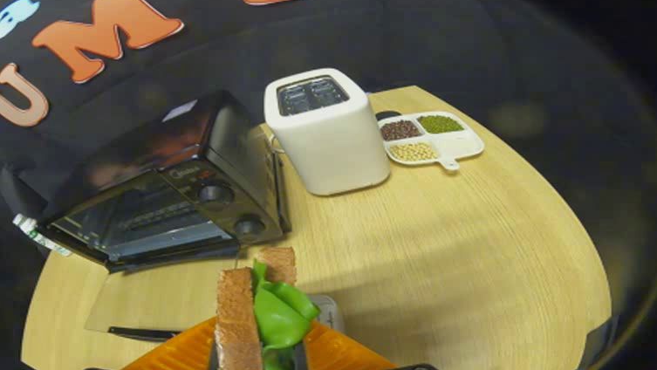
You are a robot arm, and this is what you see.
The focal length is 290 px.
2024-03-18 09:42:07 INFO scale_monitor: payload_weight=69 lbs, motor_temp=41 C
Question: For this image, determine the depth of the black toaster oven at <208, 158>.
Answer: Roughly 0.219 m from the viewpoint.

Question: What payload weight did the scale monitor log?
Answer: The logged payload weight was 69 lbs.

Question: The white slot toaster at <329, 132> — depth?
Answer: 0.292 m, roughly.

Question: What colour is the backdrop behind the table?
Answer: Black, with colourful letters on it

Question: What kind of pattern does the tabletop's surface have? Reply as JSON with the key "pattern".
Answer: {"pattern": "wood grain"}

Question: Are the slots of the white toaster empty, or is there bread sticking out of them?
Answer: The toaster's slots have no bread sticking out of them.

